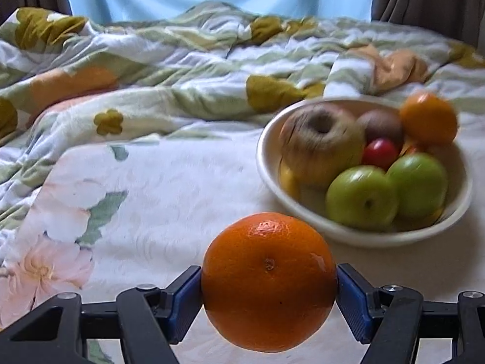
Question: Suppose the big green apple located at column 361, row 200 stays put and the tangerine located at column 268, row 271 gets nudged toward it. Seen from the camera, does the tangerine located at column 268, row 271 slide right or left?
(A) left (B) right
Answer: B

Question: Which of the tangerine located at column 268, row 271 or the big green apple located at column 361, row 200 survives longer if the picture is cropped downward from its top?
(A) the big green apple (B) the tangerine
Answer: B

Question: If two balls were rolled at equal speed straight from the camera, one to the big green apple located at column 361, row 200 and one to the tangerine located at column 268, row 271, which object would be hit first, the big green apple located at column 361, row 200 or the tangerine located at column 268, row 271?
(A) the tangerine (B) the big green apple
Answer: A

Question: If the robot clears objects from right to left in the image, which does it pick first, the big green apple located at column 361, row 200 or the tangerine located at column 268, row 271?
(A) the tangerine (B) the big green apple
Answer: B

